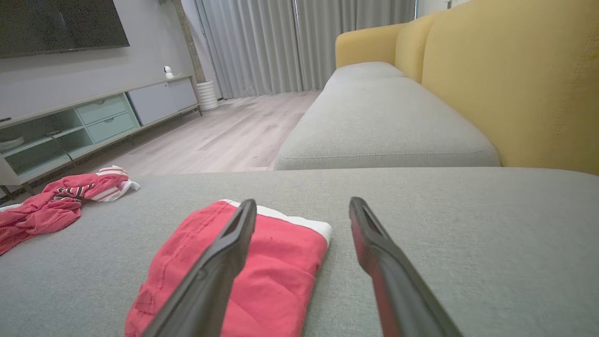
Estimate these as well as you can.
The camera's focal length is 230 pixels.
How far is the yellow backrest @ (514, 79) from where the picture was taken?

49 centimetres

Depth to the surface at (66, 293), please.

25 centimetres

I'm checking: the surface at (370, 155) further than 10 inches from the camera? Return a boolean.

True

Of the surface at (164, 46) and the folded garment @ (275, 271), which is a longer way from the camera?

The surface at (164, 46)

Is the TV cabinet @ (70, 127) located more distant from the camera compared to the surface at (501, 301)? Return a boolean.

True

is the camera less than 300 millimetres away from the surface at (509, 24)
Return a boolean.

False

